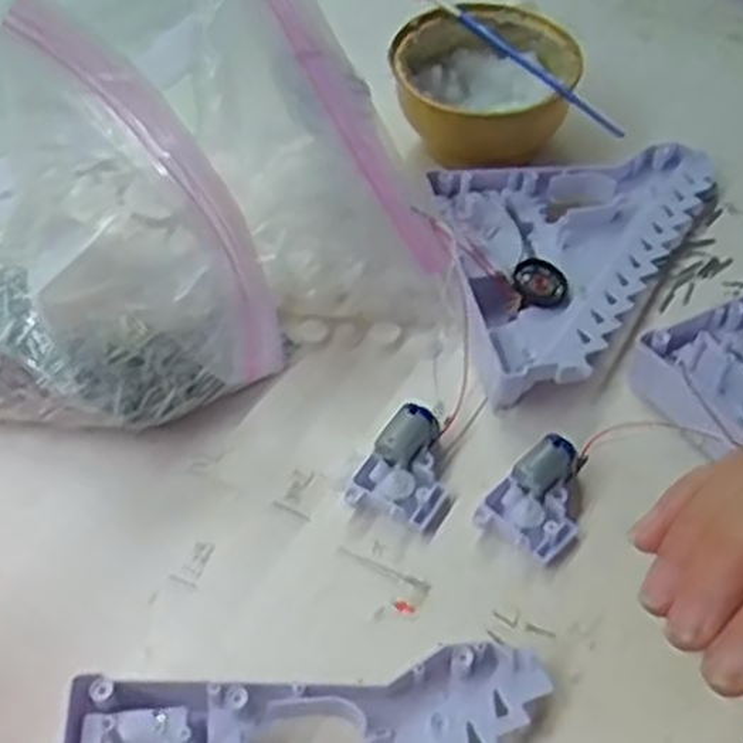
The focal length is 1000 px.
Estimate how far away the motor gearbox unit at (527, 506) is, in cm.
40.4
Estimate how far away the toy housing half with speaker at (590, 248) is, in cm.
48.6
